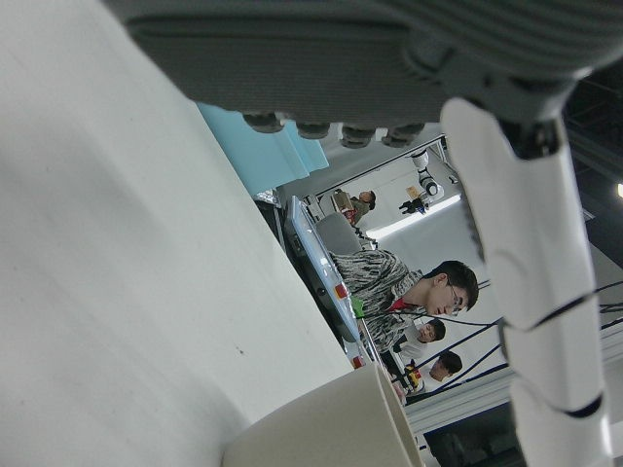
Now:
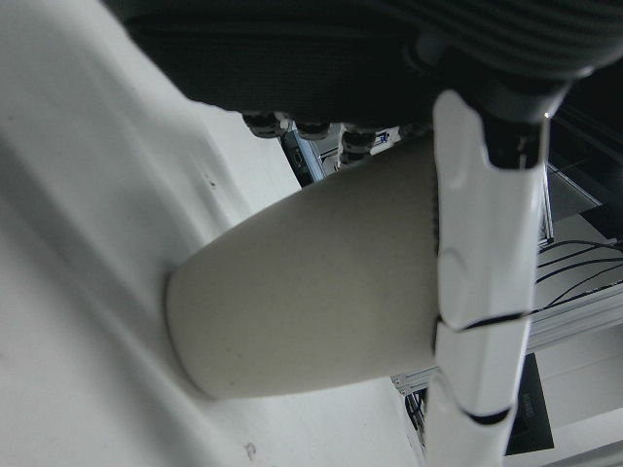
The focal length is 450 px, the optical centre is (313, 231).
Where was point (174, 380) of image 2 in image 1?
out of view
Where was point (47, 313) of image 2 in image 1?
out of view
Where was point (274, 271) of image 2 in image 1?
out of view
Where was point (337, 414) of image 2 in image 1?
out of view
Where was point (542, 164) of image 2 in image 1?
on the gripper
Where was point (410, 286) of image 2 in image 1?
out of view
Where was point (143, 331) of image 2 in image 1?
out of view
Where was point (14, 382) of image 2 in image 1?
out of view
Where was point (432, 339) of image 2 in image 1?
on the gripper
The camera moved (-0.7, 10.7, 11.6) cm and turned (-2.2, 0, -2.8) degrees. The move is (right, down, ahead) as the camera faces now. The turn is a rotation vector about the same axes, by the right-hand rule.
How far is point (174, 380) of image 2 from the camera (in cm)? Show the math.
In image 1: out of view, so can't triangulate
Depth ≈ 14.4 cm
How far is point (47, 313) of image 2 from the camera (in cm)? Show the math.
In image 1: out of view, so can't triangulate
Depth ≈ 10.4 cm
